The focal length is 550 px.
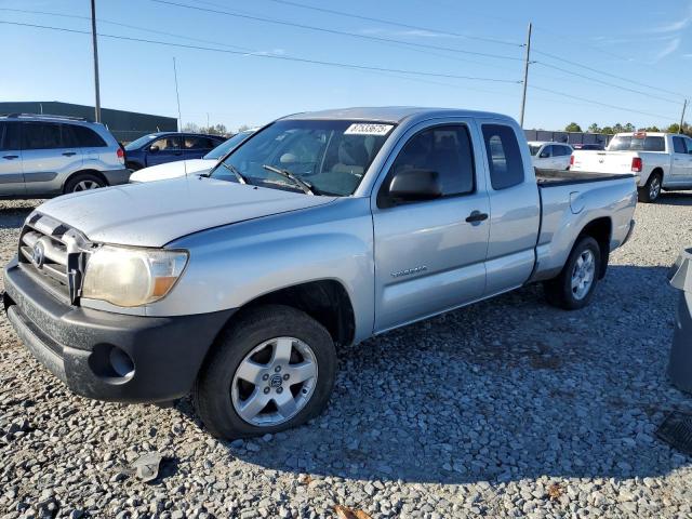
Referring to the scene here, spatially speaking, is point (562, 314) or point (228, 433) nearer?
point (228, 433)

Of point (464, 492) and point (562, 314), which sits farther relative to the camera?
point (562, 314)

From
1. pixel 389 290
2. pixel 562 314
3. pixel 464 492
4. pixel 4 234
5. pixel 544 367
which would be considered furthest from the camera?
pixel 4 234

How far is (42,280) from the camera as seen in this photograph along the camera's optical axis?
3033 mm

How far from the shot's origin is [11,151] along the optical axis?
31.8 feet

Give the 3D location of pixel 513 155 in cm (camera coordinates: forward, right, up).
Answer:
(444, 134, 84)

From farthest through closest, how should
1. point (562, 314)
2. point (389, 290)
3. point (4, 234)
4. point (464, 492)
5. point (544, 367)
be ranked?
1. point (4, 234)
2. point (562, 314)
3. point (544, 367)
4. point (389, 290)
5. point (464, 492)

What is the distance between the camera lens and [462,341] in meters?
4.52

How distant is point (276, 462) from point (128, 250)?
4.29 ft

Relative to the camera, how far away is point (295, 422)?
10.3 feet

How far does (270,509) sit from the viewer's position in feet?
8.30

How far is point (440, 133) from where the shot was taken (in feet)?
12.8

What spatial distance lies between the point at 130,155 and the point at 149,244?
11.8 metres

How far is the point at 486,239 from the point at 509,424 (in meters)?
1.35

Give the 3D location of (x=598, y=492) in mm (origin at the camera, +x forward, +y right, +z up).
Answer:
(2729, 1243, -1147)

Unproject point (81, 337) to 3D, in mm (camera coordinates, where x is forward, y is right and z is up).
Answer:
(2547, -1214, -360)

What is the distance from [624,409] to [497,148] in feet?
6.78

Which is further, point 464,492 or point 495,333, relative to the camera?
point 495,333

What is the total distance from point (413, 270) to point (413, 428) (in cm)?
97

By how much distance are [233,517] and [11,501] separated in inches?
39.6

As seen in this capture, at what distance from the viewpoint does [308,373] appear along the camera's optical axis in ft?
10.2

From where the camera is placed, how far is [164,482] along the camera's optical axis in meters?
2.67

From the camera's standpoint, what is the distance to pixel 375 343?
4402mm
